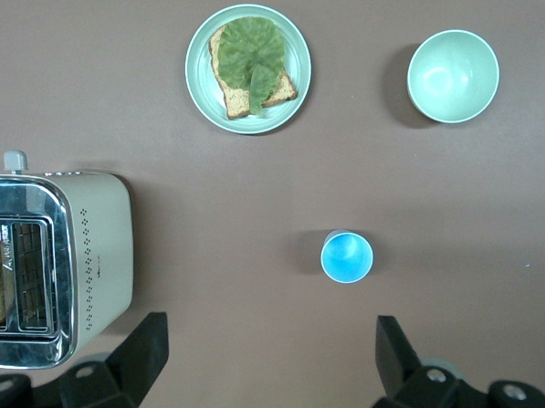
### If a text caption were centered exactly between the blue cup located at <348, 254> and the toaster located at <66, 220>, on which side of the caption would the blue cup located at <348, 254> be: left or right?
Right

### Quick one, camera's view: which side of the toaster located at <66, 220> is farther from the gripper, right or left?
Left

